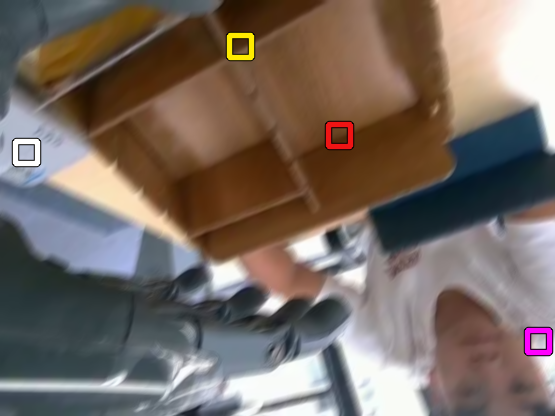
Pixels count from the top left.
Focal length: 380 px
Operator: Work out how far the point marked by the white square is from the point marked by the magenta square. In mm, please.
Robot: About 854 mm
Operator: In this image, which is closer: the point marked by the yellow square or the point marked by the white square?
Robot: The point marked by the yellow square
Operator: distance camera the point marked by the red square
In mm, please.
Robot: About 304 mm
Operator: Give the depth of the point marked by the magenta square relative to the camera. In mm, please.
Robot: About 716 mm
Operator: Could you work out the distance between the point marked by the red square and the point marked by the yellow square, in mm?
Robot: About 129 mm
